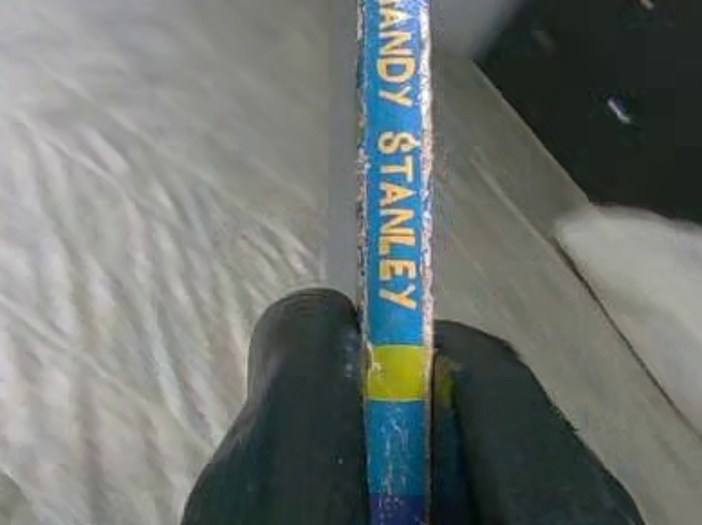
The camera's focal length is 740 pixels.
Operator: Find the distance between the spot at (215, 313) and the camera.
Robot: 23.1 inches.
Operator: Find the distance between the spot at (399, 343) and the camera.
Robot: 3.2 inches.
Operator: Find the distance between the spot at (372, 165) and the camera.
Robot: 3.4 inches.
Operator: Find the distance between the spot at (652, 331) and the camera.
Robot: 40.0 inches.
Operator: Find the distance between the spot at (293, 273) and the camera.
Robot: 27.1 inches.
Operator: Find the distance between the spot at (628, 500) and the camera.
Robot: 2.6 inches.
